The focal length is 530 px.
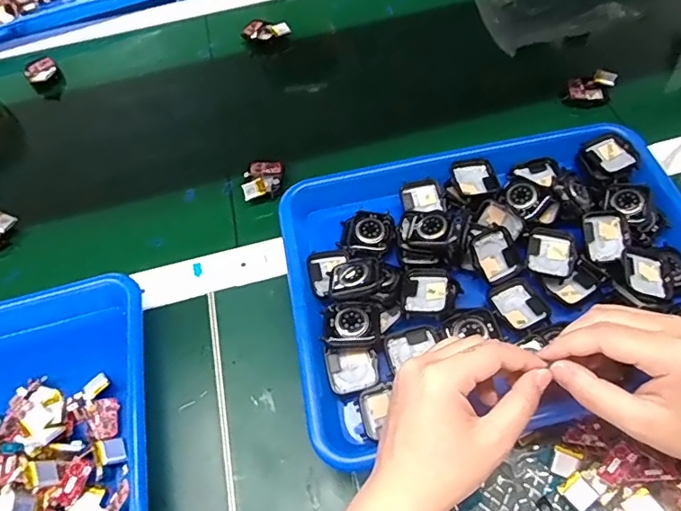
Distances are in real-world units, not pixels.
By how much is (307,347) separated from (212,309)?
4.32 inches

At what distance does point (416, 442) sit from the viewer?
0.944 feet

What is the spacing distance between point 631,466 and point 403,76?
1.498m

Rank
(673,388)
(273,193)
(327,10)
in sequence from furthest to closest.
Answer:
(327,10) > (273,193) > (673,388)

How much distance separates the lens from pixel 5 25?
711 mm

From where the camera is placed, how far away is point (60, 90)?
0.667m

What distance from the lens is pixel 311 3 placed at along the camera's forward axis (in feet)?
3.713

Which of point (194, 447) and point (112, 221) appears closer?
point (194, 447)

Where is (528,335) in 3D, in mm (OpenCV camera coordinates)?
(138, 58, 376)

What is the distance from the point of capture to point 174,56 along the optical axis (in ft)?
2.197

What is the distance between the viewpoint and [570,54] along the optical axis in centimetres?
156.4

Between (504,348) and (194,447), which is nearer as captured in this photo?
(504,348)

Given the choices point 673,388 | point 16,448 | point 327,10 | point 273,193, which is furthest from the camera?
point 327,10

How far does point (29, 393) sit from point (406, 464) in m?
0.301

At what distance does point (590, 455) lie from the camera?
33.9 centimetres

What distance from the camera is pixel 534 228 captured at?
1.370ft

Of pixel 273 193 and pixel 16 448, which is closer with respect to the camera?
pixel 16 448

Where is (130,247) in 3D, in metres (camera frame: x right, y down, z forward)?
(-0.197, -0.007, 0.510)

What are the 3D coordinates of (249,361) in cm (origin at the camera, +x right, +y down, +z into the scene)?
(-7.2, 8.4, 42.4)

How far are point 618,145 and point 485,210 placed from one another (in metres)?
0.137

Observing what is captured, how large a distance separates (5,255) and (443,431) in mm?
457

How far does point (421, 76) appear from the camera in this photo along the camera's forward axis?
1641 mm

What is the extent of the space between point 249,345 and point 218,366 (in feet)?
0.094
